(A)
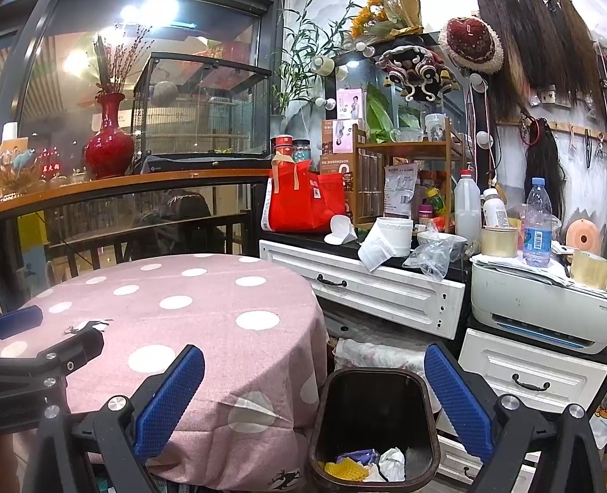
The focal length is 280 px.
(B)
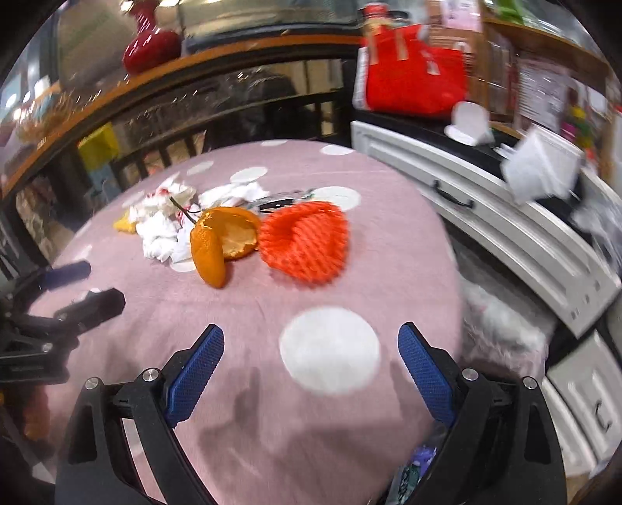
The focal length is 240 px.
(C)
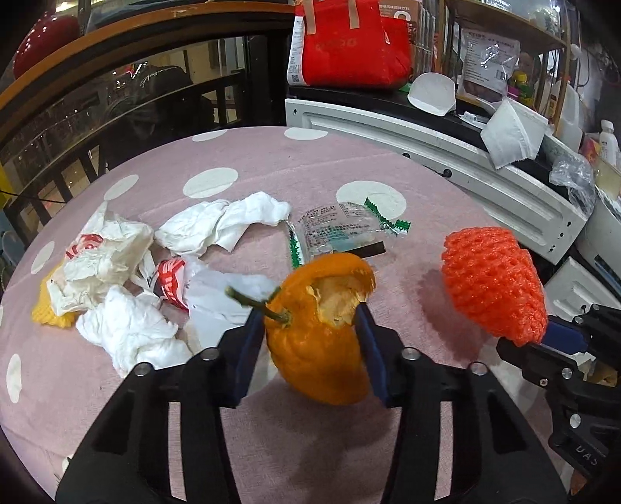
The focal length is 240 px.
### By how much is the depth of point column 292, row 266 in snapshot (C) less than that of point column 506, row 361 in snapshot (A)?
307 millimetres

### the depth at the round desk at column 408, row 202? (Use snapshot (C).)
230 millimetres

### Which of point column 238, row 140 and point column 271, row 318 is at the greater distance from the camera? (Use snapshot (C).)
Point column 238, row 140

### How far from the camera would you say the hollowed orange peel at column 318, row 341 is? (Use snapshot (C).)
87 millimetres

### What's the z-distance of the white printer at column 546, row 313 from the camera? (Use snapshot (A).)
387 millimetres

